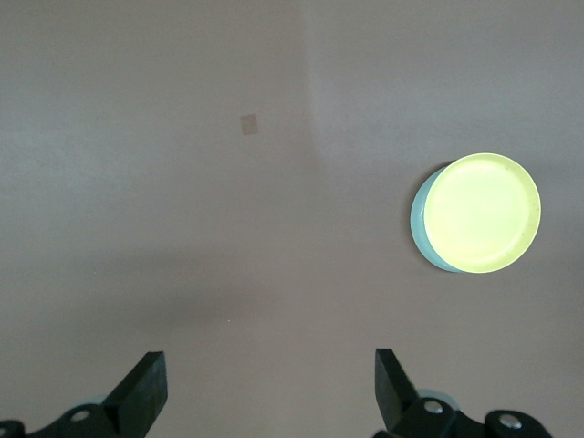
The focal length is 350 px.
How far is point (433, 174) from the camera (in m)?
0.556
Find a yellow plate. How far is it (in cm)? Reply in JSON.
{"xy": [484, 205], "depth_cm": 55.0}
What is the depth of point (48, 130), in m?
0.540
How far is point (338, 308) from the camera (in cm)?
58.4
